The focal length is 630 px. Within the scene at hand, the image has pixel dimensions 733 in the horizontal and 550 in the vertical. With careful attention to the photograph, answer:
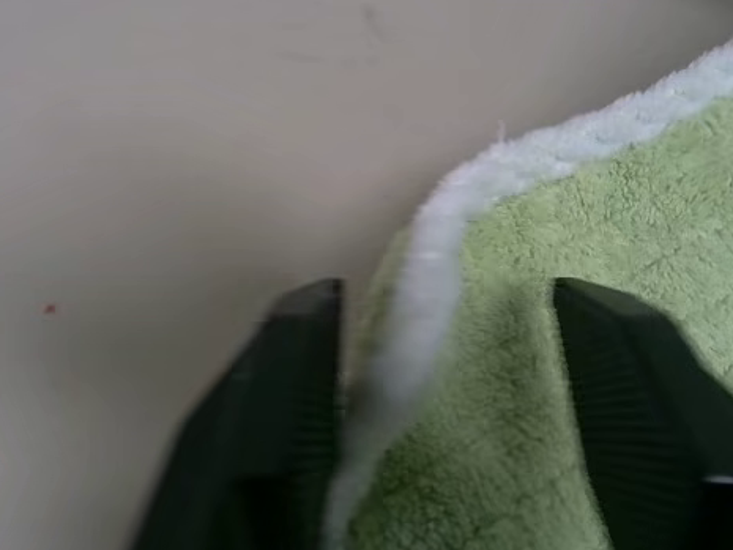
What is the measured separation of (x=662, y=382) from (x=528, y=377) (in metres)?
0.032

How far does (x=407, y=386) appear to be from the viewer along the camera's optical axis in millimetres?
93

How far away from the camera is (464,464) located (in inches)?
3.73

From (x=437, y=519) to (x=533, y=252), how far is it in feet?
0.151

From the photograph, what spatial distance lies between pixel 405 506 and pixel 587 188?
0.062 meters

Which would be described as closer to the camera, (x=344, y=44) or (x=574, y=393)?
(x=574, y=393)

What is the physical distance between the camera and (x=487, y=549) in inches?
3.60

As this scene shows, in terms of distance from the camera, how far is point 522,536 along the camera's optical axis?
0.304 feet

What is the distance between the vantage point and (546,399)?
3.94 inches

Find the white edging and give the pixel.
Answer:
[423, 263]

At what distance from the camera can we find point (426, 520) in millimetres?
91

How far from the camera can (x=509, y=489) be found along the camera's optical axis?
0.310 feet

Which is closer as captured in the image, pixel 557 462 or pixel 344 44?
pixel 557 462

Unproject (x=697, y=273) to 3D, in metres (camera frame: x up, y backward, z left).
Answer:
(0.000, -0.110, -0.059)

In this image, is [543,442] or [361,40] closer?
[543,442]

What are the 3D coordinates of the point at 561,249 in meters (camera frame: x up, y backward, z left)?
(0.004, -0.108, -0.034)

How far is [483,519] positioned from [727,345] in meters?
0.054

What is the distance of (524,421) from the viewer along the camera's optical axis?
0.098 metres
